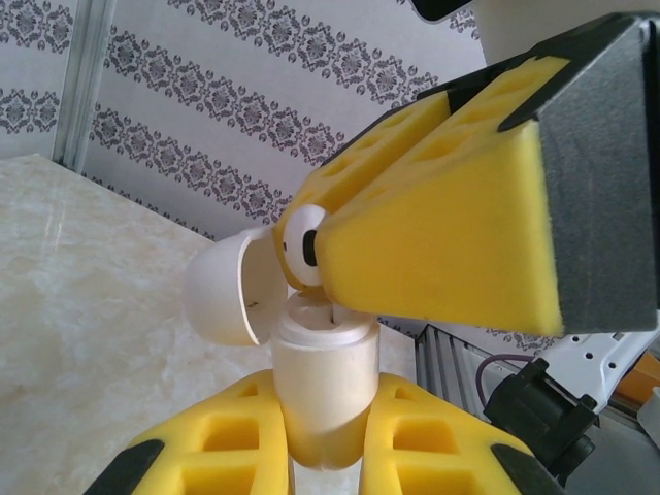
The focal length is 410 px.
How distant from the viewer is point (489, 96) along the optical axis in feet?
0.28

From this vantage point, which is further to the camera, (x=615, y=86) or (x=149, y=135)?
(x=149, y=135)

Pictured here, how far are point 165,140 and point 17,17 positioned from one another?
0.819 ft

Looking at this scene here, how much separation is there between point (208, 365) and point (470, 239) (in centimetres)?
41.0

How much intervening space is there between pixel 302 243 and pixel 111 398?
34.4 centimetres

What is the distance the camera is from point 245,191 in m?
0.72

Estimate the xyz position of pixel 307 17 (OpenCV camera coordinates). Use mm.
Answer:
(-23, -353, 608)

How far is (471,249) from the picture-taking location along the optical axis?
6.3 cm

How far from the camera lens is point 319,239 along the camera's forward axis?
2.89 inches

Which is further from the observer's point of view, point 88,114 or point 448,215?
point 88,114

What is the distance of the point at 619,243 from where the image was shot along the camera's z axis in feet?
0.23

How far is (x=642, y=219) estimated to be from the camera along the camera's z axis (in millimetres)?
73

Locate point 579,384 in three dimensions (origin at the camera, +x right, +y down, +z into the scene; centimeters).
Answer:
(22.9, 11.9, 35.9)

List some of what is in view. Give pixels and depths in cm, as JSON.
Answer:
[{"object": "white rounded plastic charging case", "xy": [322, 376], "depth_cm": 6.9}]

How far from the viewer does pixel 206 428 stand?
0.224 feet

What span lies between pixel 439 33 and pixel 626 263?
0.61m

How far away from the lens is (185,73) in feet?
2.20

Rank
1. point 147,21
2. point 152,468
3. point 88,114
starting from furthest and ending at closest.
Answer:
point 88,114 > point 147,21 > point 152,468
